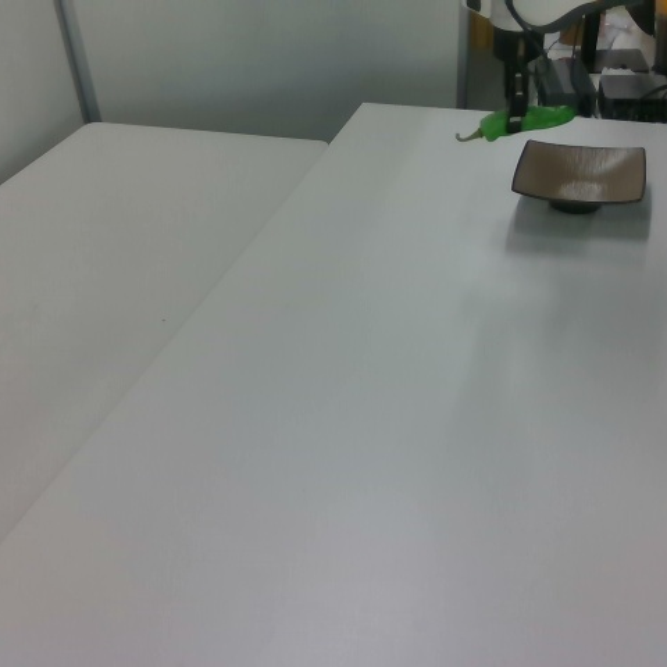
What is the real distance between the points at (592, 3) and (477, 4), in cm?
25.3
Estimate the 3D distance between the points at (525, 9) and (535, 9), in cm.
1.3
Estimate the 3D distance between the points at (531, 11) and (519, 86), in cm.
20.4
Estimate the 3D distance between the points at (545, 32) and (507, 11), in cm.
12.1
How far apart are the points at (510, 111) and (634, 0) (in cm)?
31.3
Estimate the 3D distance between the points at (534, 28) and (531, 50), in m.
0.159
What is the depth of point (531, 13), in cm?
105.6
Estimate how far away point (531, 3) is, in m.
1.047
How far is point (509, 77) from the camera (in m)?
1.280
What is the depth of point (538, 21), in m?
1.060
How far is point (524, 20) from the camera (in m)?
1.071
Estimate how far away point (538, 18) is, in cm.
105.7
